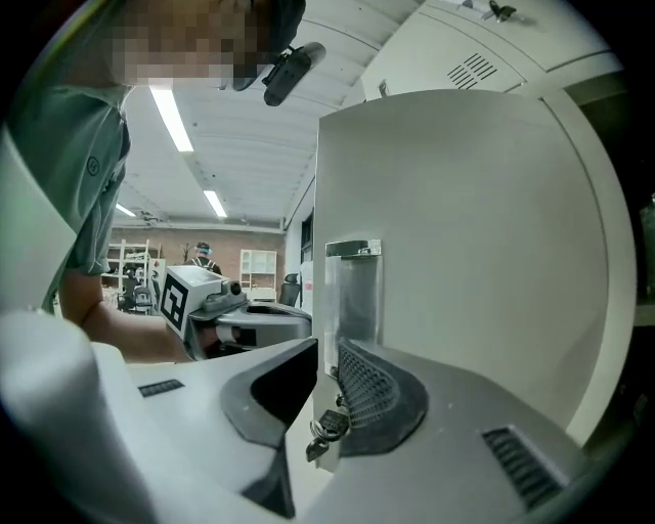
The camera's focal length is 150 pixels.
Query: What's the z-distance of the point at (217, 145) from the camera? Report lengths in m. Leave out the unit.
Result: 1.503
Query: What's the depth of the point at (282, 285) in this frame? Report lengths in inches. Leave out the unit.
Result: 110.2
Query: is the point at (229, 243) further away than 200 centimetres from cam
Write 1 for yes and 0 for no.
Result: 1
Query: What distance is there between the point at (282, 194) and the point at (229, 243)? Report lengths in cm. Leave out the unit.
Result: 219.4
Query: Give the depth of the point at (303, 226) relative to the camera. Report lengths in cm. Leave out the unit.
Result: 384.3
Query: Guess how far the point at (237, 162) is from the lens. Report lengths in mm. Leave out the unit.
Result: 1916
